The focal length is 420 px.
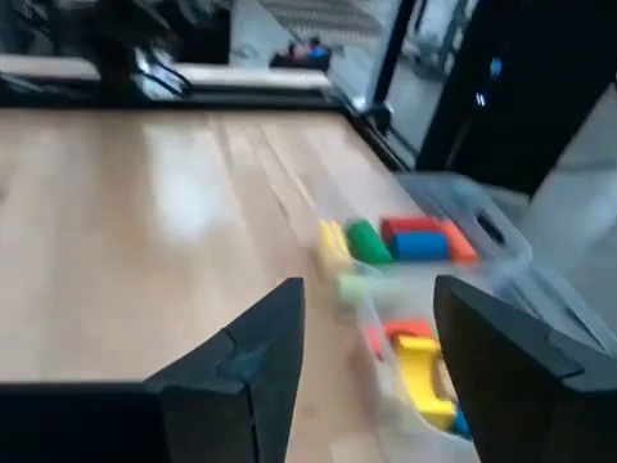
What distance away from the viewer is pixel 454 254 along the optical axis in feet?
1.544

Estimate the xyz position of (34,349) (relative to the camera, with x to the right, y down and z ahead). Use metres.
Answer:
(-0.212, 0.091, 0.332)

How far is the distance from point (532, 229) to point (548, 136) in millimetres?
714

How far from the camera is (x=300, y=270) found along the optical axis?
1.467 feet

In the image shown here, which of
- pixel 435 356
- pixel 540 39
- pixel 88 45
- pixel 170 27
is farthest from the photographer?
pixel 540 39

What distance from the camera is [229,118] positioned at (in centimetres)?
69.5

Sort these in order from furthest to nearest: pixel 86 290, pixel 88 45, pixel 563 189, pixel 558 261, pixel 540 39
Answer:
1. pixel 563 189
2. pixel 558 261
3. pixel 540 39
4. pixel 88 45
5. pixel 86 290

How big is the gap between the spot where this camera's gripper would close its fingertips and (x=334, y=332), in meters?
0.295

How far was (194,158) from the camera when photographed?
0.580 metres

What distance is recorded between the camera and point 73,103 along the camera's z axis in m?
0.638

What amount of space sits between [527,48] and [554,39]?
82 millimetres

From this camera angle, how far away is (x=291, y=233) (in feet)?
1.614

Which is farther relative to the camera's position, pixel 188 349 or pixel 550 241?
pixel 550 241

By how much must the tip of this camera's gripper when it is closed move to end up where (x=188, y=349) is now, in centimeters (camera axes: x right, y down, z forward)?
(-11.6, 8.0, 24.7)

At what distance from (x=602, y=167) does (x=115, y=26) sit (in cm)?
344.6

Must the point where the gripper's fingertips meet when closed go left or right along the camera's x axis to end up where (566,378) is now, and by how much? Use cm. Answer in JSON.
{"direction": "right", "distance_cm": 2.1}

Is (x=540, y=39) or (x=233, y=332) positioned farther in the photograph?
(x=540, y=39)

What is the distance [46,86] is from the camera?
2.100ft

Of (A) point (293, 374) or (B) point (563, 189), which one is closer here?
(A) point (293, 374)

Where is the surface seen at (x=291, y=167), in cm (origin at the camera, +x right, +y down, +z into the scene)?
(-2.4, -9.1, 60.6)

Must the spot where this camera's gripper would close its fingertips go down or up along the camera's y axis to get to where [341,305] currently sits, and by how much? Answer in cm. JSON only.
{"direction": "down", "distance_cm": 5.4}

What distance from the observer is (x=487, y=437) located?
0.077m

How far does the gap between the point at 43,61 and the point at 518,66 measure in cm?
139.1

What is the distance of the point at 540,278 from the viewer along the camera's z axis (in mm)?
380

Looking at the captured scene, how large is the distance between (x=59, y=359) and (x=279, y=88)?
25.88 inches

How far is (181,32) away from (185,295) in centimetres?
26.5

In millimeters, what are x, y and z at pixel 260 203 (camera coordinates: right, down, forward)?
(-59, -34, 526)
